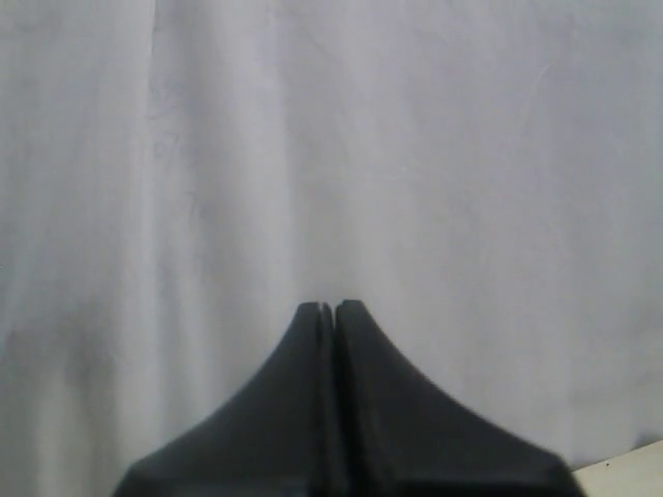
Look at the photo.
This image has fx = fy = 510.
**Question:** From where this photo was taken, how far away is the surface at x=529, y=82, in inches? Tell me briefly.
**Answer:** Relative to the camera, the surface at x=529, y=82 sits at a depth of 31.2 inches.

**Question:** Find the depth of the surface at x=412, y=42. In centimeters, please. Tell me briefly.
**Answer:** The estimated depth of the surface at x=412, y=42 from the camera is 71.0 centimeters.

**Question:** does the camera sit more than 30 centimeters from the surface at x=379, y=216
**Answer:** yes

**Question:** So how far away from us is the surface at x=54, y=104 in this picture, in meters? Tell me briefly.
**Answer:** The camera is separated from the surface at x=54, y=104 by 0.549 meters.

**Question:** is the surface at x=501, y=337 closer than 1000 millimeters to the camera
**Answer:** yes

